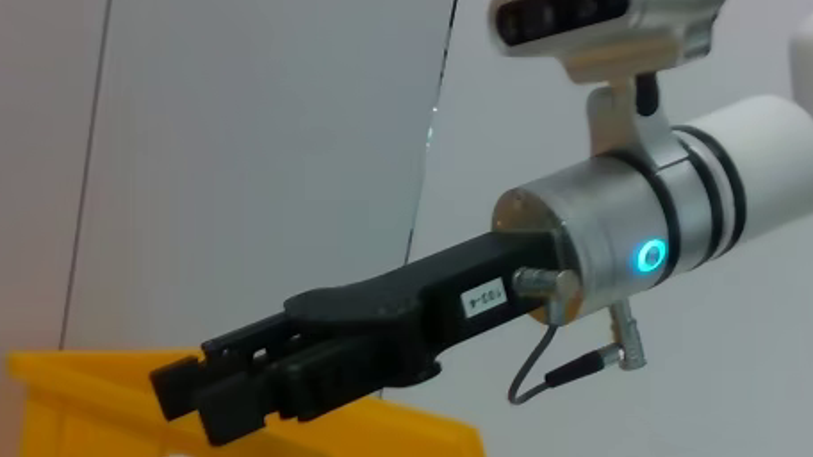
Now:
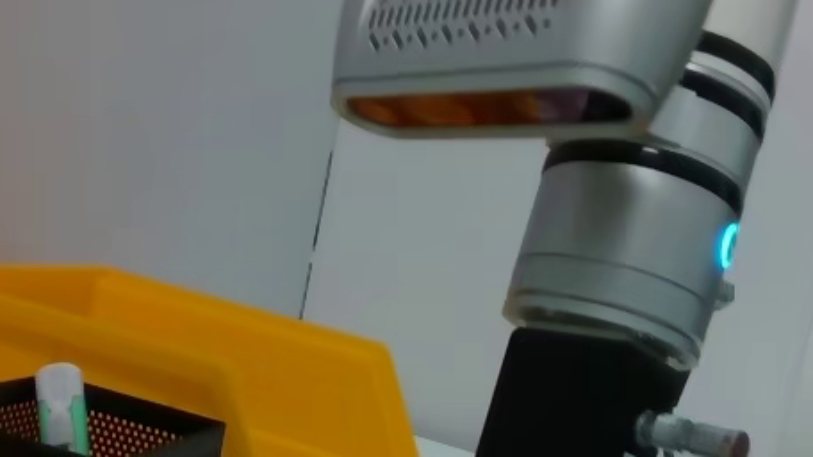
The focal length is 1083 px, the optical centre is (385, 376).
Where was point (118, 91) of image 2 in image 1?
[216, 182]
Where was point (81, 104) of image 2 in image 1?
[182, 195]
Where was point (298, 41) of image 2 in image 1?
[383, 125]
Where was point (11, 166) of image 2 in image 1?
[118, 256]
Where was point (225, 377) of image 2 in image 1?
out of view
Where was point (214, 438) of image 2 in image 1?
out of view
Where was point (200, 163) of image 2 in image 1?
[290, 245]
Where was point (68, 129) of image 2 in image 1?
[170, 219]
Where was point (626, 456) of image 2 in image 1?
moved
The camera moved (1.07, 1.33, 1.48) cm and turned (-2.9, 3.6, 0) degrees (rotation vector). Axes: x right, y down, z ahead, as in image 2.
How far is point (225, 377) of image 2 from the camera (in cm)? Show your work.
Same point in image 1: out of view, so can't triangulate
Estimated depth ≈ 40.4 cm
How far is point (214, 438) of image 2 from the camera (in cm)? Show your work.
Same point in image 1: out of view, so can't triangulate
Estimated depth ≈ 35.0 cm
